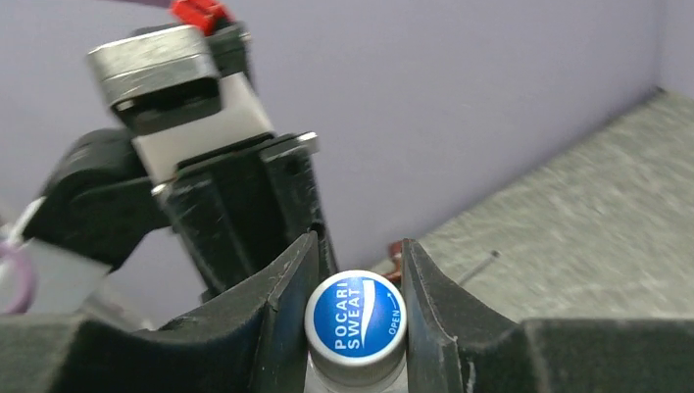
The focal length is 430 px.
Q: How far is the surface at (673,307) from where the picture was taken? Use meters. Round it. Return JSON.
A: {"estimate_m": 0.48}
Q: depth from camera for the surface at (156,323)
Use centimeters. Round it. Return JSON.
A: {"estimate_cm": 72}
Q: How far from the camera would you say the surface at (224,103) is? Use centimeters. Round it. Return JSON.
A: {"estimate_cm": 20}
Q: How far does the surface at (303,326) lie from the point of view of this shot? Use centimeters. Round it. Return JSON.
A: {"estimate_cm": 12}
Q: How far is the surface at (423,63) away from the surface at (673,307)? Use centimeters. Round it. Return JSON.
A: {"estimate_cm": 45}
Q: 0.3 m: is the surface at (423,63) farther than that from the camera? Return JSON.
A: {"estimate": true}
